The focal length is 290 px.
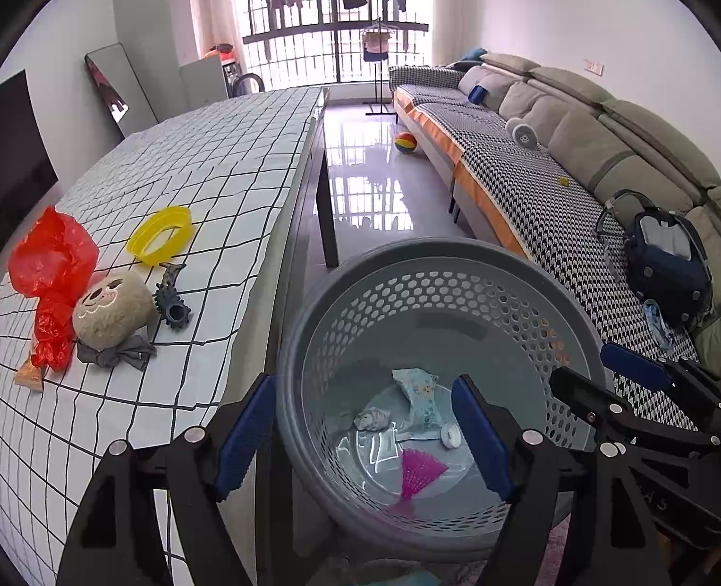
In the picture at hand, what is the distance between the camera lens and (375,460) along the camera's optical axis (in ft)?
1.171

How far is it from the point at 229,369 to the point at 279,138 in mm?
386

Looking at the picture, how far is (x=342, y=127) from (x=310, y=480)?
2896 millimetres

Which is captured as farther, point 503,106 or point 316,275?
point 503,106

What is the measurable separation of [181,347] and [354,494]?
153mm

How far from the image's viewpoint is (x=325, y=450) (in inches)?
7.48

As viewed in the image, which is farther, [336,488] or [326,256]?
[326,256]

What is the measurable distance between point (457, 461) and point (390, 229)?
3.985 feet

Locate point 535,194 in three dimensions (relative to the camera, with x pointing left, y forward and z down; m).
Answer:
(-0.573, 0.790, -0.330)

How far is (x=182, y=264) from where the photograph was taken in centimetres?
22.0

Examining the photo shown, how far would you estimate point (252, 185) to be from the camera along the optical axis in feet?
0.968

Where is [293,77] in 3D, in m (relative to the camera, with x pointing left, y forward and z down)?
(0.863, 2.881, -2.767)

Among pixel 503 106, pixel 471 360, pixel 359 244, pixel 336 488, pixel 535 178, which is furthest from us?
pixel 503 106

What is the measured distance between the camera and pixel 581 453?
0.062m

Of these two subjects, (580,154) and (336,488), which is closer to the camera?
(336,488)

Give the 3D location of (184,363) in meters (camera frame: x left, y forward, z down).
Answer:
(0.114, 0.159, 0.045)

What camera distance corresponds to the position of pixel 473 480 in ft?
1.047

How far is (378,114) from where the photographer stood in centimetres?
274.5

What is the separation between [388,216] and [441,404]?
1242mm

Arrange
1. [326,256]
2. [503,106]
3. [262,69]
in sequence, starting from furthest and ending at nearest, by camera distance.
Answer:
[262,69] > [503,106] > [326,256]

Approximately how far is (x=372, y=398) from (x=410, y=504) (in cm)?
16.6

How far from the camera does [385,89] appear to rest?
9.729ft

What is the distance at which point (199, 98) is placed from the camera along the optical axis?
1.589 m
